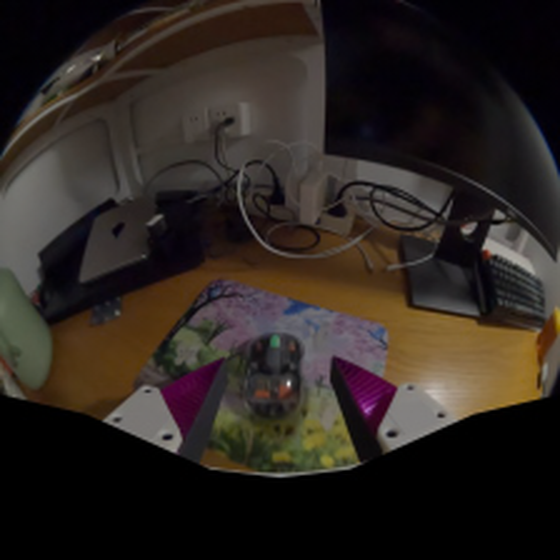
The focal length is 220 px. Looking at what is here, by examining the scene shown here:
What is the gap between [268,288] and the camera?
1.038 feet

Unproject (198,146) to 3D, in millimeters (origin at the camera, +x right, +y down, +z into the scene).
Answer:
(-219, -357, 478)

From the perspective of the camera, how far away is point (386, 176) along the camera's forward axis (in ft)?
1.351

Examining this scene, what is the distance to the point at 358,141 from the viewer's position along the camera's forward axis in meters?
0.184

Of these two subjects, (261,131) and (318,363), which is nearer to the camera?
(318,363)

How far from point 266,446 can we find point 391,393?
0.468 feet

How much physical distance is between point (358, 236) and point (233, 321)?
290 mm

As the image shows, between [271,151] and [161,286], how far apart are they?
380mm

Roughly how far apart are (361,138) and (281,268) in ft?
0.743

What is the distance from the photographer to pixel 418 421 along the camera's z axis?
63mm

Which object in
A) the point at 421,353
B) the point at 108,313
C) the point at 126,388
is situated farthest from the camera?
the point at 108,313

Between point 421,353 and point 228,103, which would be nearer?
point 421,353

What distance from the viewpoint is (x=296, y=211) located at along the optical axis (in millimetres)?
388

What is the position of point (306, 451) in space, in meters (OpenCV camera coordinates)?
(0.025, 0.166, 0.160)

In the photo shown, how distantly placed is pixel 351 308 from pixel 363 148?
204 millimetres

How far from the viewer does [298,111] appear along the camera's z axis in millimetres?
369

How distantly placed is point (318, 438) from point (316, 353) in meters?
0.100

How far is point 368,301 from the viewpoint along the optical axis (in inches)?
11.63

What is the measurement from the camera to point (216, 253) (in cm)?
37.9

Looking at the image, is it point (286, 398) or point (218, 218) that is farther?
point (218, 218)

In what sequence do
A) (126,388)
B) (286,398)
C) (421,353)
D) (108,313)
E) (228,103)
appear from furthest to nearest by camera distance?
(228,103) → (108,313) → (421,353) → (126,388) → (286,398)

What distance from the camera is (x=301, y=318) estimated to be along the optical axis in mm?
276

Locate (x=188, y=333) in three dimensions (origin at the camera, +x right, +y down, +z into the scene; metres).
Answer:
(-0.118, 0.070, 0.259)
